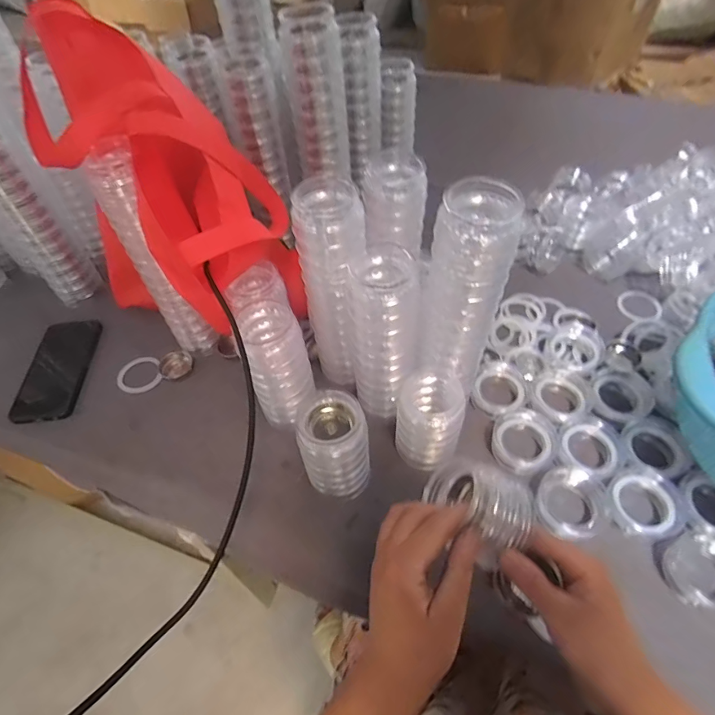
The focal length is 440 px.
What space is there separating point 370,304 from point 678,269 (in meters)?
0.48

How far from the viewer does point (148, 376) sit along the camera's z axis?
600 mm

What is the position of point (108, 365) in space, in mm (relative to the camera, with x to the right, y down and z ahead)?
(-351, 11, 625)

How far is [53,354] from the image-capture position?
847 mm

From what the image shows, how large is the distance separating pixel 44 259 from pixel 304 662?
94.1cm

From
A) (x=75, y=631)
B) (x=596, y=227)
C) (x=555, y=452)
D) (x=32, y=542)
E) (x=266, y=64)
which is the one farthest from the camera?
(x=32, y=542)

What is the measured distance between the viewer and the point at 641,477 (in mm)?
467

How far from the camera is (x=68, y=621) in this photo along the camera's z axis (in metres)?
1.04

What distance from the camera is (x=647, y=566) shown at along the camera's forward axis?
1.419ft

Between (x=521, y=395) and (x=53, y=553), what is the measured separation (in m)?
1.23

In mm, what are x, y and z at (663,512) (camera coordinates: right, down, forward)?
(316, 160, 459)

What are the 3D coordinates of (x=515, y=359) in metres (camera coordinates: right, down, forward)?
(0.203, 0.003, 0.573)

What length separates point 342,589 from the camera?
0.45 meters

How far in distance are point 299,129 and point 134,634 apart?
115.2 cm

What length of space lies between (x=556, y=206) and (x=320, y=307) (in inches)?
17.54

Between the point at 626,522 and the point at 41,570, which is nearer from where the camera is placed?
the point at 626,522

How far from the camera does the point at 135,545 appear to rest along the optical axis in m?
1.12

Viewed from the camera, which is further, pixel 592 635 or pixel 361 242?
pixel 361 242

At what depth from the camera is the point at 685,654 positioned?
39.0 cm

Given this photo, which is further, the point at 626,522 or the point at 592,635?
the point at 626,522

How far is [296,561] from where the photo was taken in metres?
0.46

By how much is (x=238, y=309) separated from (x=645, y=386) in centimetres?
48.0

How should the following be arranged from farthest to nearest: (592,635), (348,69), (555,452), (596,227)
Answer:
(596,227), (348,69), (555,452), (592,635)
